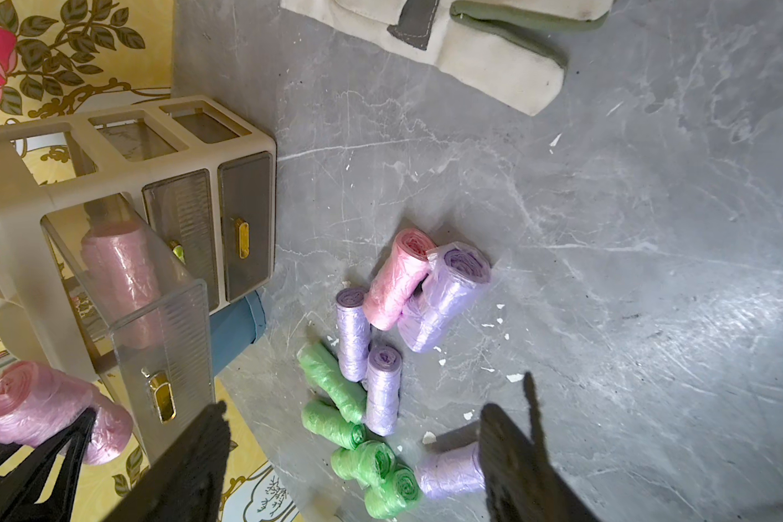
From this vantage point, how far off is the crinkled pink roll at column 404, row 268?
312 mm
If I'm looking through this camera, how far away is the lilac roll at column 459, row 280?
275 mm
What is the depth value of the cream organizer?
352 mm
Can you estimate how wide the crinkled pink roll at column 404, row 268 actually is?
34 mm
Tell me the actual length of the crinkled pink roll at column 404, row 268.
97 mm
